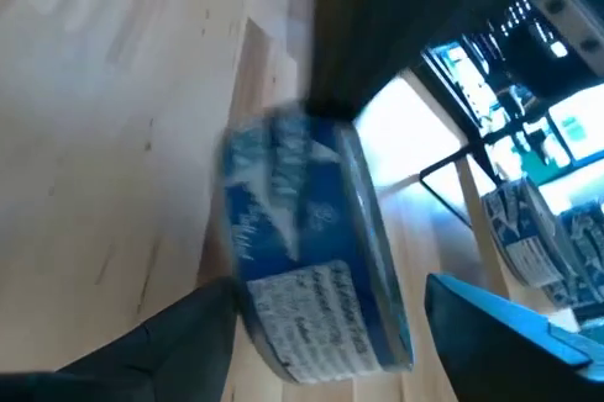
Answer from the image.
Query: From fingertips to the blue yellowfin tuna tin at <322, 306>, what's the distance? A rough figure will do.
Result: approx. 0.02 m
